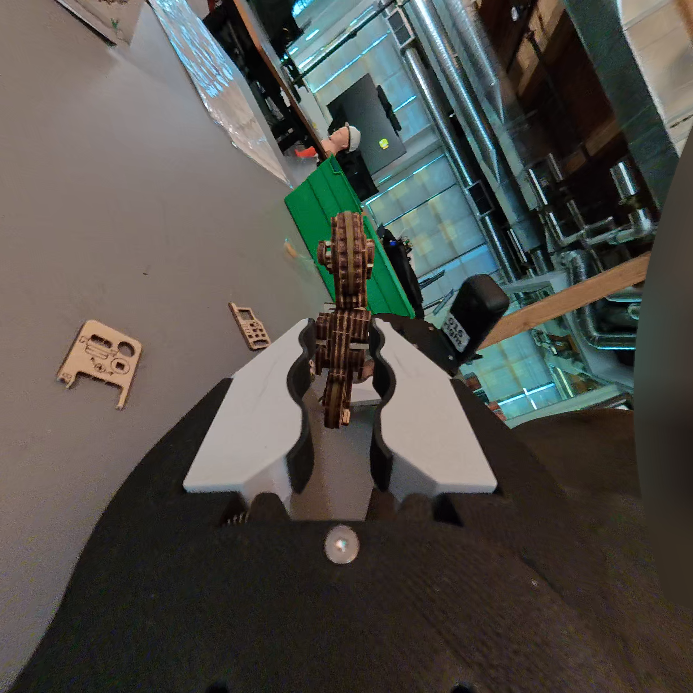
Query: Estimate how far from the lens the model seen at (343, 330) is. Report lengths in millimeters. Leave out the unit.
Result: 140
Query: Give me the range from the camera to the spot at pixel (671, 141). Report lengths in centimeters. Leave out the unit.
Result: 181.7
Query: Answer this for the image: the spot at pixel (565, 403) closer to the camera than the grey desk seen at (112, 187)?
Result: No.
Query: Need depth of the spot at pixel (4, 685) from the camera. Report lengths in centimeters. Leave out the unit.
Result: 6.7
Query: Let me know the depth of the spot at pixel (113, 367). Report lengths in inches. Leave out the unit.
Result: 4.6
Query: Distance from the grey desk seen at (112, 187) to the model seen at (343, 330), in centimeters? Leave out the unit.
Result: 15.4
